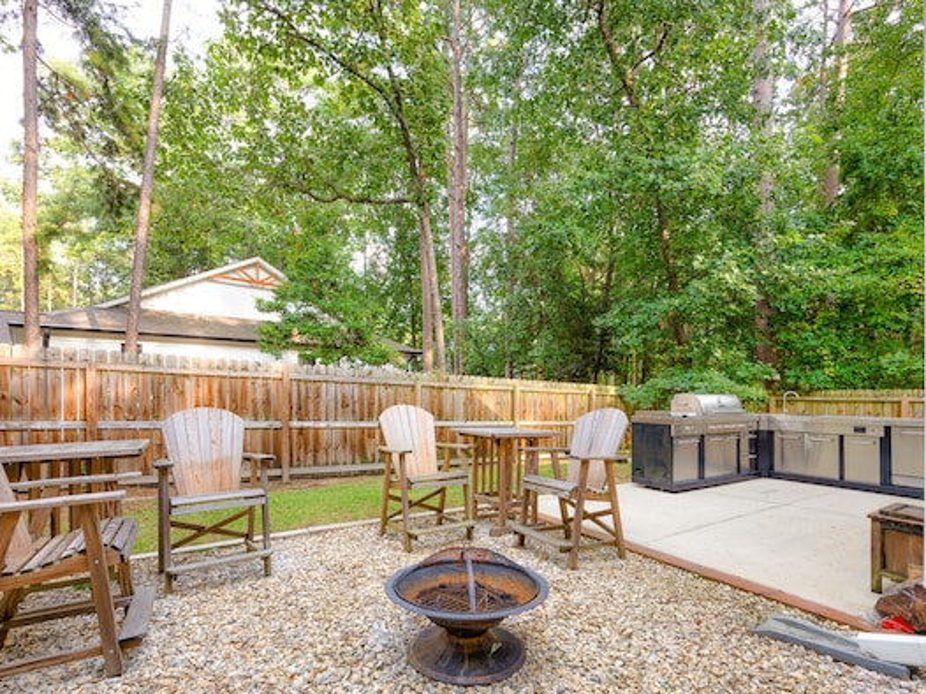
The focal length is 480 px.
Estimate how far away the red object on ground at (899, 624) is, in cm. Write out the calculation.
Endpoints: (879, 624), (913, 627)
Actual size ≈ 15.9 cm
Size in pixels = √((913 − 879)² + (627 − 624)²) = 34 px
Distance from the camera = focal length × actual size ÷ size in pixels = 480 × 15.9 ÷ 34 = 224.5 cm
